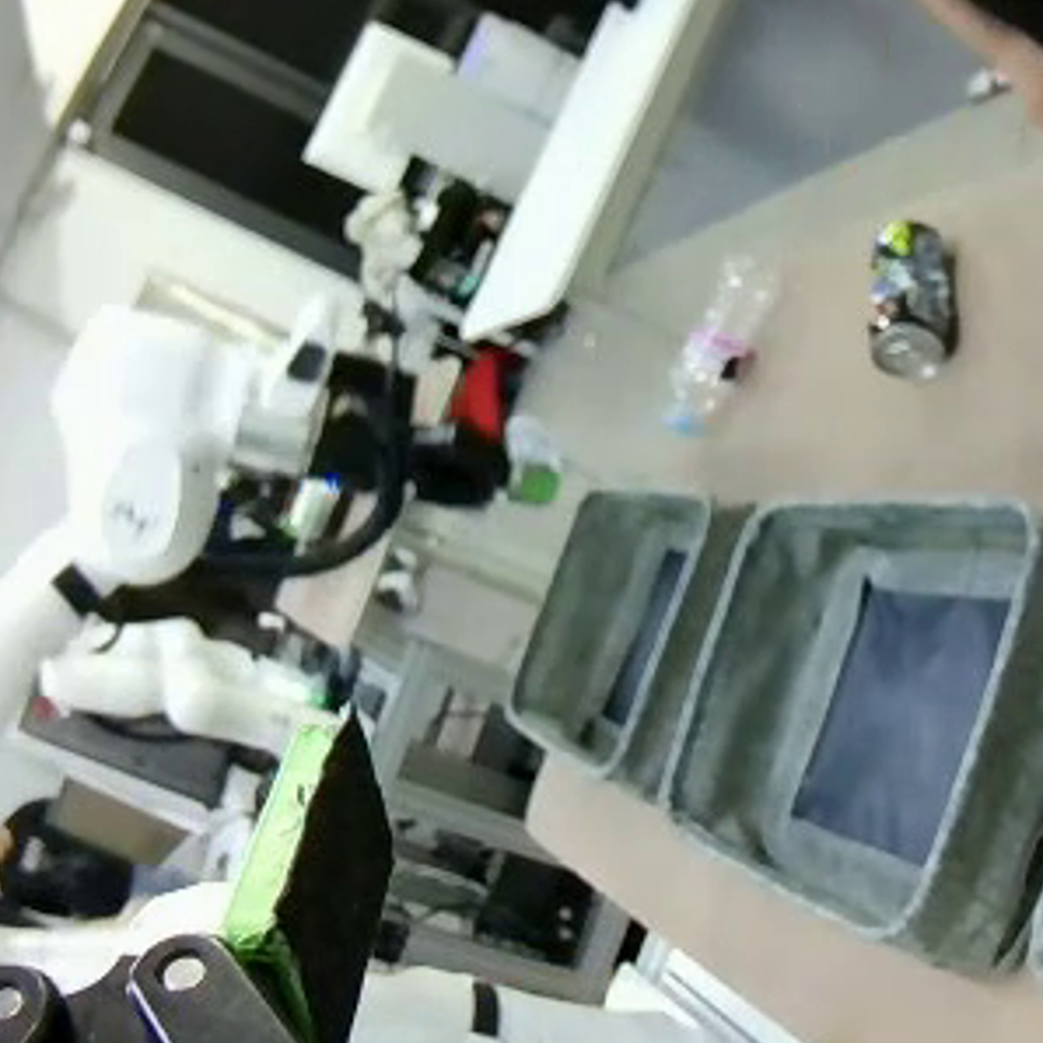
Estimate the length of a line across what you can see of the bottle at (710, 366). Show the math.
True size ≈ 17.1 cm
Edges: (679, 431), (760, 264)
Apparent size = sqrt((760 - 679)^2 + (431 - 264)^2) = 186 px
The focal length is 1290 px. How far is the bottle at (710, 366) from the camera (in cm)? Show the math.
Distance from the camera = focal length * true size / apparent size = 1290 * 17.1 / 186 = 118.6 cm
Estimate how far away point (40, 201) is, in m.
5.848
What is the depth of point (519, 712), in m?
1.098
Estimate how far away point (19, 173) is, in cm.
551.0
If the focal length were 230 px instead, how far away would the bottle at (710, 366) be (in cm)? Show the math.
Distance from the camera = focal length * true size / apparent size = 230 * 17.1 / 186 = 21.1 cm
